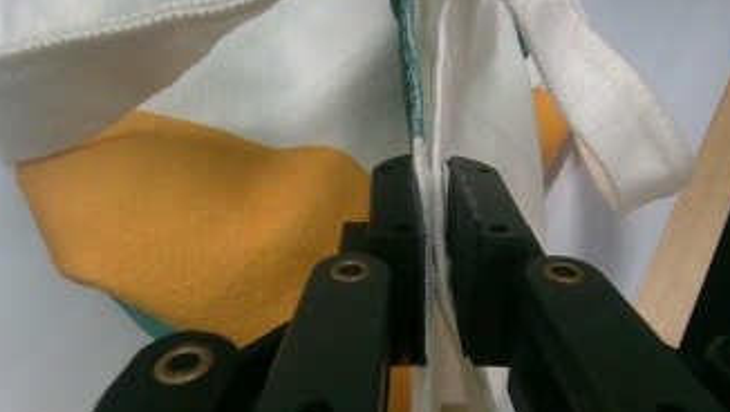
Give me the depth of the point at x=334, y=301. (Unit: centimeters)
~6.9 cm

quick q: the point at x=690, y=307 farther from cam than the point at x=254, y=352?
yep

Kindly provide the distance between the point at x=545, y=316 and the point at x=690, y=307. (Unit: centimeters)
~19.6 cm

Which is the more faraway one, the point at x=581, y=240 or the point at x=545, y=316?
the point at x=581, y=240

What's the camera depth reading for the point at x=61, y=200? (Unit: centimeters)
~11.8 cm

